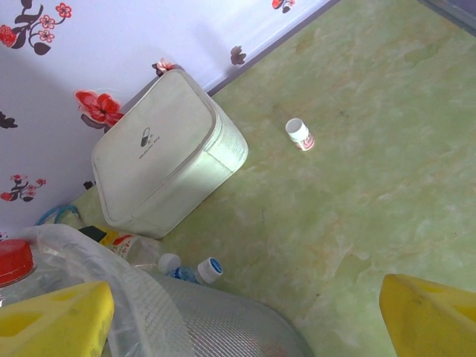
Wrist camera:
**Question:** To carry the red cap near [15, 252] over to the blue-capped bottle near [209, 271], should the arm head toward the right side of the frame?
**Answer:** yes

**Question:** Drawing a vertical divider line midway between the red cap near [15, 252] and the blue-capped bottle near [209, 271], which side of it is the red cap near [15, 252] on, left or right?
**Answer:** left

